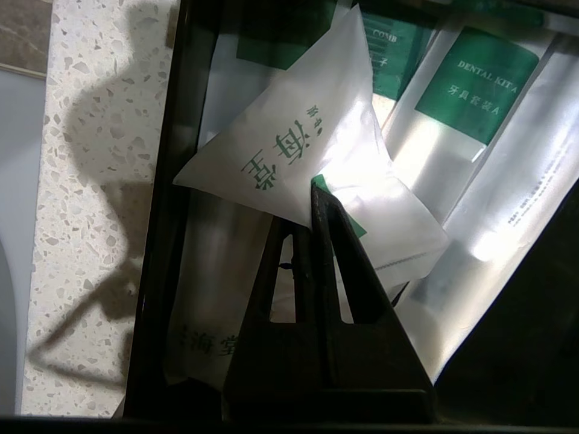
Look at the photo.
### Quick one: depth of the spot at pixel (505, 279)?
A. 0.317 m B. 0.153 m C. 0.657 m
B

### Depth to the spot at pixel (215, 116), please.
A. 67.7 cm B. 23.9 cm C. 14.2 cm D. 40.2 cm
C

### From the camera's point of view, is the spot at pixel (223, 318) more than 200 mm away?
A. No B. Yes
A

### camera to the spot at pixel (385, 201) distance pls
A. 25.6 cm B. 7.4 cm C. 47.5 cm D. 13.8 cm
D

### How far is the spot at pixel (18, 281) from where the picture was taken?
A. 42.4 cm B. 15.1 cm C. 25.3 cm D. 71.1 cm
A

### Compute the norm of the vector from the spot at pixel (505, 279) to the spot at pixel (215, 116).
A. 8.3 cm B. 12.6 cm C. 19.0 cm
B

